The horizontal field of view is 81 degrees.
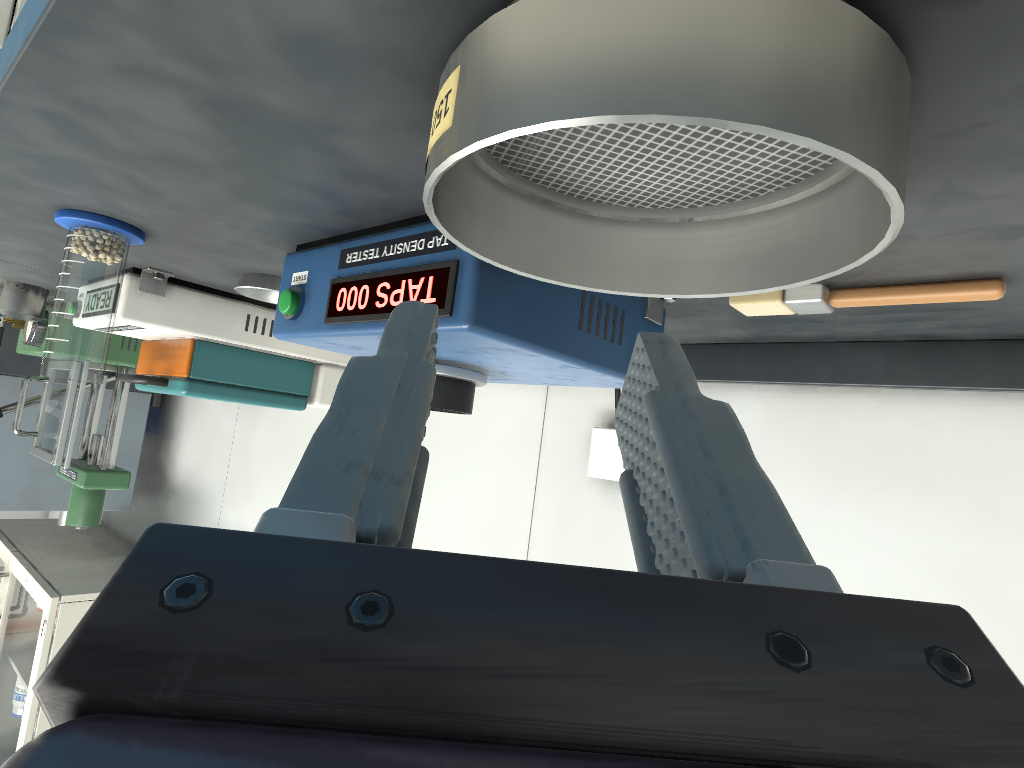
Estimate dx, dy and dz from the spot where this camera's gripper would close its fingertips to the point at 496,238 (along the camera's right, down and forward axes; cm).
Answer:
(-1.4, -7.8, 18.5)

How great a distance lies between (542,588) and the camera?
0.211 feet

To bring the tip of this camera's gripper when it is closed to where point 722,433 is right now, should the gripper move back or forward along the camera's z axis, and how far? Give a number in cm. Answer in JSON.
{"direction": "back", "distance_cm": 4.1}

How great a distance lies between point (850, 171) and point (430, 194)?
19.6 cm

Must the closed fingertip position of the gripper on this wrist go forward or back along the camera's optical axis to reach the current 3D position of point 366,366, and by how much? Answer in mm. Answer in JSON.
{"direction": "back", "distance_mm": 39}

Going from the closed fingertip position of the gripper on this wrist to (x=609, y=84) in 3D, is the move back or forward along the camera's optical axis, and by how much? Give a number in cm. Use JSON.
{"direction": "forward", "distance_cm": 2.5}

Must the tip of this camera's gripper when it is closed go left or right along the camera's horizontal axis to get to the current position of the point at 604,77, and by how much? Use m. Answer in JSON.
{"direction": "right", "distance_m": 0.023}

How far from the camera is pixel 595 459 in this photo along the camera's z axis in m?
0.827

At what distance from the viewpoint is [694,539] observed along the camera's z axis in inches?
3.58

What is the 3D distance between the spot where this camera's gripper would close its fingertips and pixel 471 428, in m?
0.889

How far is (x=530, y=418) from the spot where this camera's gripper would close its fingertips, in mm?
802

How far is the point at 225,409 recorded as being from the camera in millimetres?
1684

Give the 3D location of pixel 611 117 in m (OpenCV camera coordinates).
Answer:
(0.030, -0.079, 0.178)

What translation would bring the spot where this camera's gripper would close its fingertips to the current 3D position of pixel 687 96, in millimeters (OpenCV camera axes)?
(46, -79, 20)

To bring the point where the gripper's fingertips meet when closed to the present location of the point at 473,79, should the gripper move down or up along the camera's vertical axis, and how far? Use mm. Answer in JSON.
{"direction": "up", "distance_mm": 103}

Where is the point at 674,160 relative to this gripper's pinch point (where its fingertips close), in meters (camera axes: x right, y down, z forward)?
(0.077, -0.108, 0.148)

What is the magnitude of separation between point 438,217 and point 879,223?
0.627 ft

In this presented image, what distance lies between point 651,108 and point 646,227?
20.0cm

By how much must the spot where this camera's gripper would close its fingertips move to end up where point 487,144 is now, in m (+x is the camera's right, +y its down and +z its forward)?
(-0.013, -0.076, 0.049)

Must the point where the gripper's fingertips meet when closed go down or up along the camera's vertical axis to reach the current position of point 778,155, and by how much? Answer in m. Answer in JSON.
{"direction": "up", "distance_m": 0.104}
